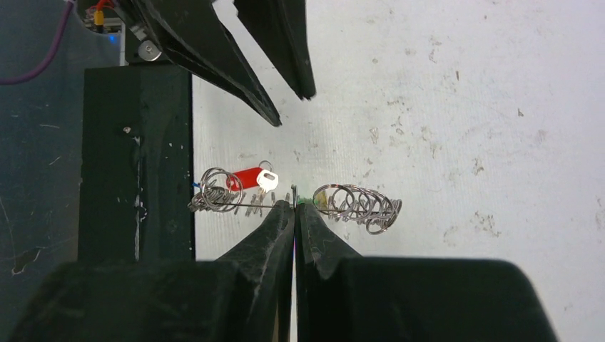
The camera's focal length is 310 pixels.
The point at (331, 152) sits 384 mm from the camera.
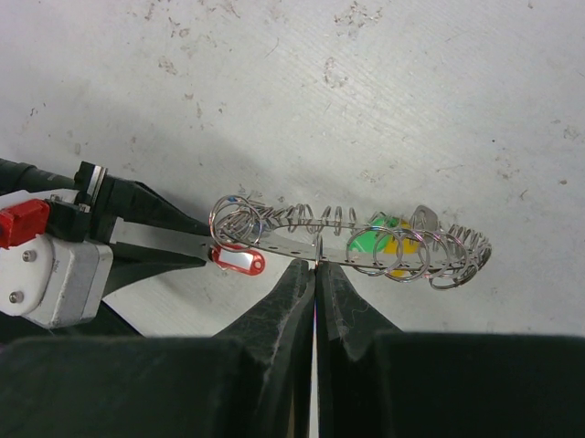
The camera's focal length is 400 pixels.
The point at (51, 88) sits 399 mm from the camera.
